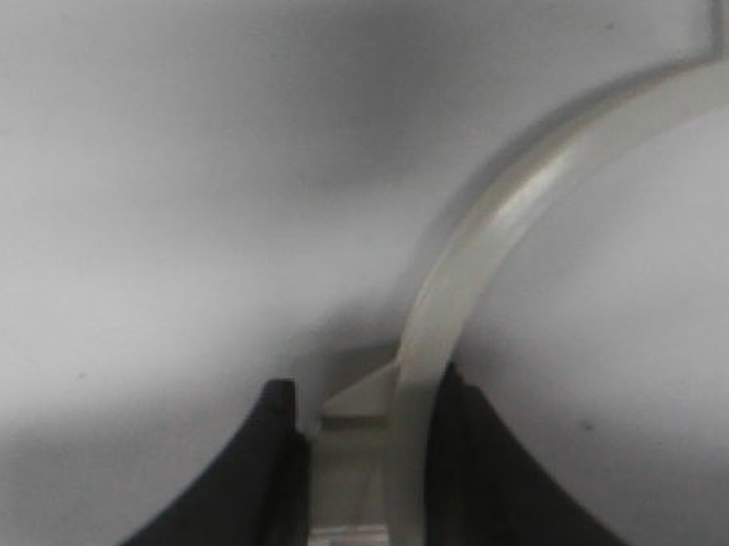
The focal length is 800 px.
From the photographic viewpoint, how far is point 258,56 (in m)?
0.119

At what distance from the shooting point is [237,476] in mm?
93

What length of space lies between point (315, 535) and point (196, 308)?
0.130 ft

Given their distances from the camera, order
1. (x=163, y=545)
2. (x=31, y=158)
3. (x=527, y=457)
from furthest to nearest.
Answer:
1. (x=31, y=158)
2. (x=527, y=457)
3. (x=163, y=545)

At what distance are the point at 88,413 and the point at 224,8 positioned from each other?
0.065m

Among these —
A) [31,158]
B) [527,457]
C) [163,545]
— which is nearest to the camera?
[163,545]

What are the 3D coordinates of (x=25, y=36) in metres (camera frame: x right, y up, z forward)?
(-0.049, 0.034, 0.117)

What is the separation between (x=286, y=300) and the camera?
125 millimetres

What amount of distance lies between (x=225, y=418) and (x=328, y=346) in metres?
0.020

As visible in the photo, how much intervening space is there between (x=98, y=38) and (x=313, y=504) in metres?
0.076

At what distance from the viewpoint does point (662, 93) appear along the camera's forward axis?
0.116 m

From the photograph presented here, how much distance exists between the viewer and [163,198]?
0.122 meters

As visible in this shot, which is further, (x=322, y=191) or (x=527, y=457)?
(x=322, y=191)

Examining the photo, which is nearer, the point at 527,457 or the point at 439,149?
the point at 527,457

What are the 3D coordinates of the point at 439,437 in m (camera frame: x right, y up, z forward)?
(0.011, -0.024, 0.115)

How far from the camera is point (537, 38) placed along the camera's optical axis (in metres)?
0.120

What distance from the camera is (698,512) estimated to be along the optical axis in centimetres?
13.4

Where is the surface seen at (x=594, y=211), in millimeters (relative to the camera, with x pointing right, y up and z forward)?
(36, 10, 125)

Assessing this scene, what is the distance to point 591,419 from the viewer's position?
0.131m

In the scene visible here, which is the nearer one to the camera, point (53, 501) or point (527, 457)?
point (527, 457)

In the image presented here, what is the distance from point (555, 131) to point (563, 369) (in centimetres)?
3.8

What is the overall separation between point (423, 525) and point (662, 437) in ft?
0.139

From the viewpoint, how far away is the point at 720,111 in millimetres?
123
